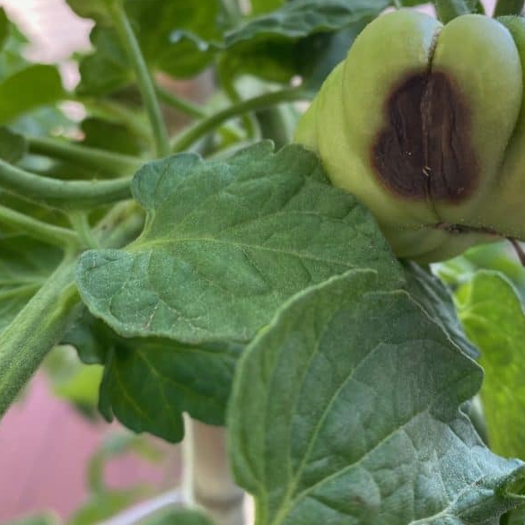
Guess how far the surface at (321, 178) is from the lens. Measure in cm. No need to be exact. Its depth is about 22 cm.
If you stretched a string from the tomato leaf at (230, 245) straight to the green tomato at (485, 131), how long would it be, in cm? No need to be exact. They're about 5 cm apart.
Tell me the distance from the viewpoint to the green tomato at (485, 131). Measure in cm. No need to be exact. It's 20 cm away.
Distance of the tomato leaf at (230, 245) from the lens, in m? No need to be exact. It's 0.21 m away.
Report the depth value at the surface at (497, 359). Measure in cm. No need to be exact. Maybe 26 cm.
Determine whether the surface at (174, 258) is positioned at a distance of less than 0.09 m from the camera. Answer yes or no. no
